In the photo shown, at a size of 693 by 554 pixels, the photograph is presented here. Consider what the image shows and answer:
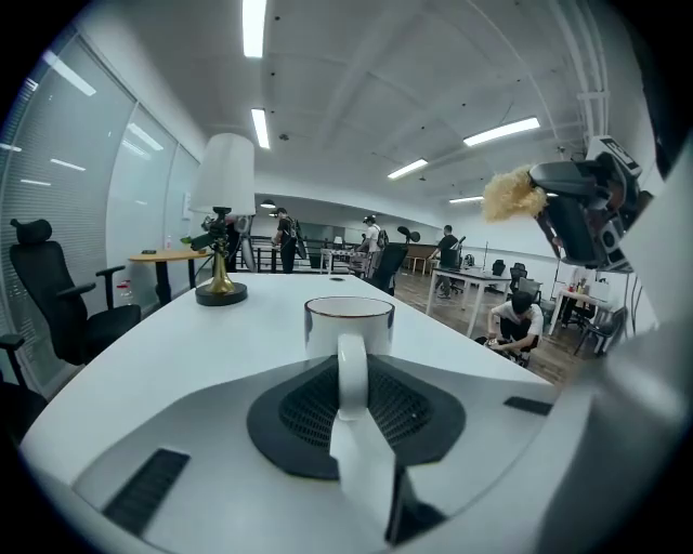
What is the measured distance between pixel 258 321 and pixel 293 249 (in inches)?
129.50

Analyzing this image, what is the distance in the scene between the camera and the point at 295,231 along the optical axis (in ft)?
10.651

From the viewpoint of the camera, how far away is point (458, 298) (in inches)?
135.56

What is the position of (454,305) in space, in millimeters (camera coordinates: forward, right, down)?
(2906, 2119, 604)

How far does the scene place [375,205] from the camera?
507.0cm

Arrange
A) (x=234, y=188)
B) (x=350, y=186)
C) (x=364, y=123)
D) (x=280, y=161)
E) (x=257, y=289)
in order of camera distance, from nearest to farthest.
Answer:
(x=234, y=188) < (x=257, y=289) < (x=364, y=123) < (x=280, y=161) < (x=350, y=186)

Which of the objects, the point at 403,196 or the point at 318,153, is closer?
the point at 318,153

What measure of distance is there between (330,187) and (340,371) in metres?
5.204

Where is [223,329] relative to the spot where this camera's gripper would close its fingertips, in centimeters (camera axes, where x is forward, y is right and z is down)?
(11.7, -21.6, 3.7)

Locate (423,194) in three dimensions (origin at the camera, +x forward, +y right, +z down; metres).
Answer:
(5.415, 2.827, -3.043)

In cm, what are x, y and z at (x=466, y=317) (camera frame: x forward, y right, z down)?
(232.6, 195.8, 70.0)

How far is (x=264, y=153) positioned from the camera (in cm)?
345.1

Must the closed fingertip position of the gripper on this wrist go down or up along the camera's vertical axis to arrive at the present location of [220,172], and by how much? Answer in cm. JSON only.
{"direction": "up", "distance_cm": 26.0}

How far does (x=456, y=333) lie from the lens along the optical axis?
0.935ft

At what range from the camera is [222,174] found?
24.9cm

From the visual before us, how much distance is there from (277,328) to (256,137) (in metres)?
4.511

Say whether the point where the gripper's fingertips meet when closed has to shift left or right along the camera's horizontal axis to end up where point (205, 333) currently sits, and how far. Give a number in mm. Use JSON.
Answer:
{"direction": "left", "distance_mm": 236}

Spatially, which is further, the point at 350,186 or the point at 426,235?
the point at 426,235

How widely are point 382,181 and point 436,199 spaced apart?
2.396m

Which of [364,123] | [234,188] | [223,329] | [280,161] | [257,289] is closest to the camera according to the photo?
[223,329]

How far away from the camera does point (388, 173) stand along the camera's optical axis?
4.606 m

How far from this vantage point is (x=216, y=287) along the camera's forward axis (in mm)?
322

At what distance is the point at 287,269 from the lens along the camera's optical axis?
3422mm

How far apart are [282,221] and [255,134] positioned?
7.128ft

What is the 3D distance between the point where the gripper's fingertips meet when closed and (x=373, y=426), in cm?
8.0

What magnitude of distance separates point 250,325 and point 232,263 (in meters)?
1.721

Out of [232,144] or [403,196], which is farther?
[403,196]
